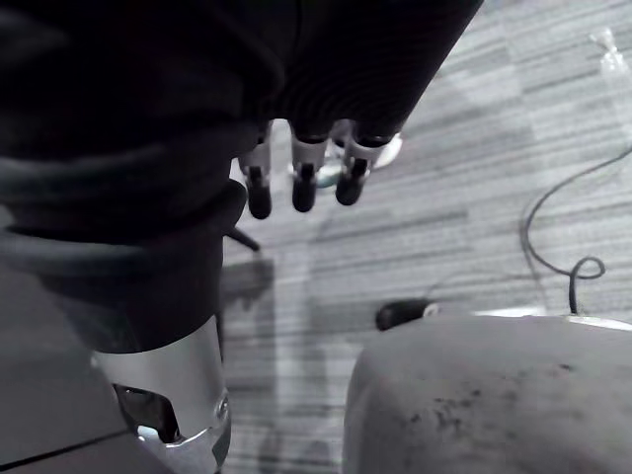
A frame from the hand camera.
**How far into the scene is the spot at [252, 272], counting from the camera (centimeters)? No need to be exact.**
72 cm

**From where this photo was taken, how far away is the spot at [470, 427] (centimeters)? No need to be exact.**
10 cm

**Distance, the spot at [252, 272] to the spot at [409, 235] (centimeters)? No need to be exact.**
37 cm

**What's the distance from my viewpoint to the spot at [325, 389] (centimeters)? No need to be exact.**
61 cm

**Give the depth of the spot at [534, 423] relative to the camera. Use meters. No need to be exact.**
0.10 m

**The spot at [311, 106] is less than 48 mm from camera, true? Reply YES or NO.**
NO

